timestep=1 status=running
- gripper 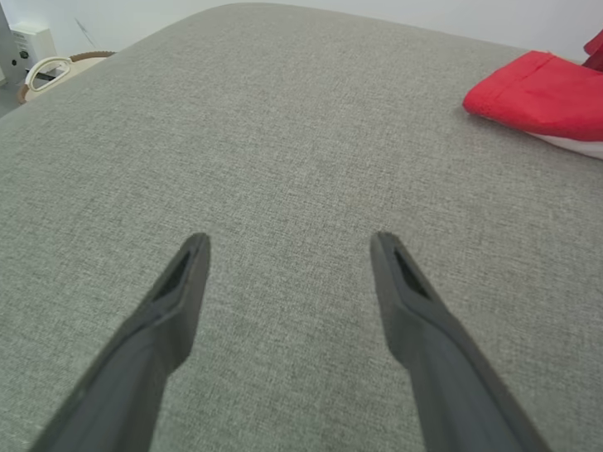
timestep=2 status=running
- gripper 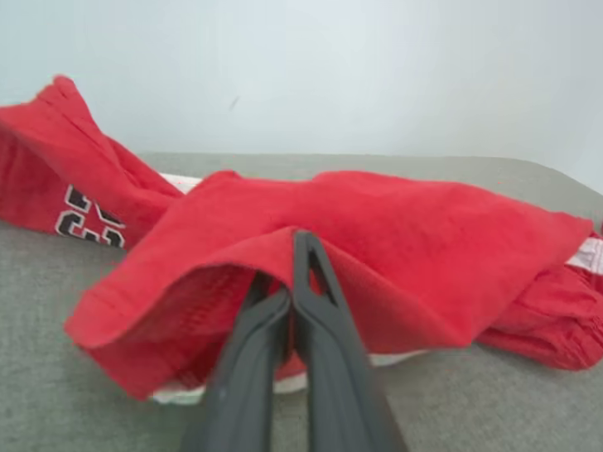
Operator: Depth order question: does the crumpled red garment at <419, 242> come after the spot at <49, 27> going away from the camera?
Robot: Nope.
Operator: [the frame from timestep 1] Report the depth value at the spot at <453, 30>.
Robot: Approximately 55.2 cm.
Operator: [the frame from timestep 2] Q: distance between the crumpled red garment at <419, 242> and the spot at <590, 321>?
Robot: I get 8.9 cm.
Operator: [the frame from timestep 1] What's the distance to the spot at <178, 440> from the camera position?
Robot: Around 13.4 cm.
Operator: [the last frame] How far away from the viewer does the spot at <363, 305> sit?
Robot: Roughly 12.4 cm.
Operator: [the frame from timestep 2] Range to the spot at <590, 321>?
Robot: I'd estimate 18.0 cm.
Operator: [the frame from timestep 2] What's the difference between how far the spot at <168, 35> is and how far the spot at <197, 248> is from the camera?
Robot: by 26.9 cm
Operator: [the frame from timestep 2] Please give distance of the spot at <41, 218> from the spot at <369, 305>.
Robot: It's about 15.4 cm.
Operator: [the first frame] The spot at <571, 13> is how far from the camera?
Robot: The spot at <571, 13> sits about 49.8 cm away.
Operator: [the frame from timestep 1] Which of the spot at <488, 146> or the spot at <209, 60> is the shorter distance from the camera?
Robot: The spot at <488, 146> is the nearer one.
